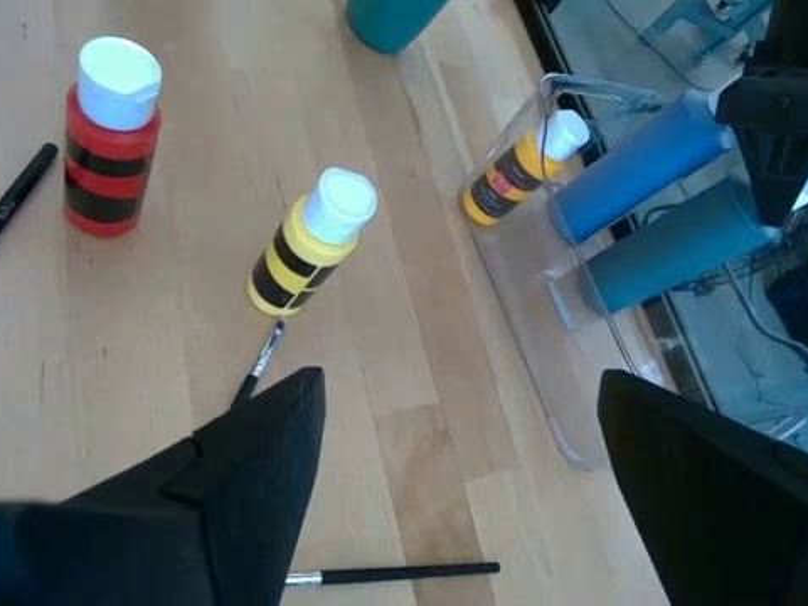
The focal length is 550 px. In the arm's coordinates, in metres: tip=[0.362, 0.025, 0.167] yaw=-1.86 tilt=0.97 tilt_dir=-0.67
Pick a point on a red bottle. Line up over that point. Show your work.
Red bottle: pixel (113, 115)
Spot straight below the gripper: (247, 511)
Error right in the picture ≈ -0.091 m
Error up in the picture ≈ 0.122 m
Picture right, in the arm's axes = (cos(yaw), sin(yaw)) = (cos(-1.86), sin(-1.86)) = (-0.285, -0.958)
Picture up, in the arm's axes = (-sin(yaw), cos(yaw)) = (0.958, -0.285)
Move = error right · picture right + error up · picture up = -0.091 · (-0.285, -0.958) + 0.122 · (0.958, -0.285) = (0.143, 0.052) m
Target = tip + move = (0.362, 0.025) + (0.143, 0.052) = (0.505, 0.077) m
Length of the move = √(0.143² + 0.052²) = 0.152 m
Lined up before moving (within 0.02 m)? 0.152 ≥ 0.02, so no
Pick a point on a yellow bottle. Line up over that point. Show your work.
Yellow bottle: pixel (315, 238)
Spot straight below the gripper: (247, 511)
Error right in the picture ≈ -0.005 m (measured parallel to the ground, though from here the point appears right of the landing spot)
Error up in the picture ≈ 0.103 m
Picture right, in the arm's axes = (cos(yaw), sin(yaw)) = (cos(-1.86), sin(-1.86)) = (-0.285, -0.958)
Picture up, in the arm's axes = (-sin(yaw), cos(yaw)) = (0.958, -0.285)
Move = error right · picture right + error up · picture up = -0.005 · (-0.285, -0.958) + 0.103 · (0.958, -0.285) = (0.100, -0.025) m
Target = tip + move = (0.362, 0.025) + (0.100, -0.025) = (0.462, 0.000) m
Length of the move = √(0.100² + (-0.025)²) = 0.103 m
Lined up before moving (within 0.02 m)? 0.103 ≥ 0.02, so no
